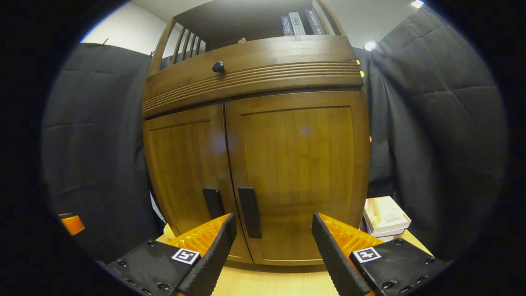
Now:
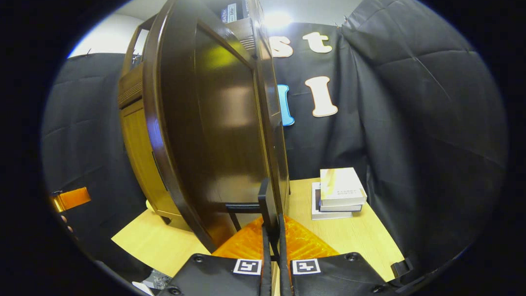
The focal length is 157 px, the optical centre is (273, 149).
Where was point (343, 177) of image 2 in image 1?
[385, 206]
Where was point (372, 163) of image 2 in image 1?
[399, 190]
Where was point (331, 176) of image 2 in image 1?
[374, 206]
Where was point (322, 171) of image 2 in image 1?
[366, 201]
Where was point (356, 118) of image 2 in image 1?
[385, 147]
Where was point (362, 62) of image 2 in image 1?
[393, 90]
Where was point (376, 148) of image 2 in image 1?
[404, 176]
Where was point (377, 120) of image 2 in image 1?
[407, 149]
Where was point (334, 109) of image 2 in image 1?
hidden
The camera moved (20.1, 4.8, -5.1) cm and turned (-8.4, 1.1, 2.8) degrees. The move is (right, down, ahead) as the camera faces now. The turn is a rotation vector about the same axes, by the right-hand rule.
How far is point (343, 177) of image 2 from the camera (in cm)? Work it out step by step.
Same point in image 1: (385, 206)
Lens distortion: too large to triangulate
Estimated depth ~ 63.1 cm
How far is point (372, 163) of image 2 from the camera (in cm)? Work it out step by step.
Same point in image 1: (399, 190)
Lens distortion: too large to triangulate
Estimated depth ~ 86.1 cm
